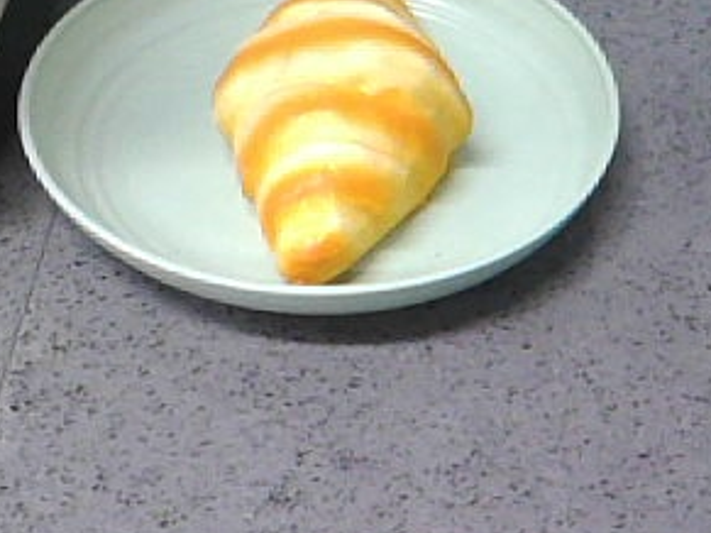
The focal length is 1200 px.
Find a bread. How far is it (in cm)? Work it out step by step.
Location: (343, 111)
Edges: (267, 18), (399, 221)
Apparent span = √((399 - 267)² + (221 - 18)²) = 242 px
True span ≈ 8.1 cm
Distance from the camera = focal length × true span / apparent span = 1200 × 8.1 / 242 = 40.2 cm
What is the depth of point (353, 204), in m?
0.363
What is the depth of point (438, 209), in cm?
39.9
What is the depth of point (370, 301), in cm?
34.9
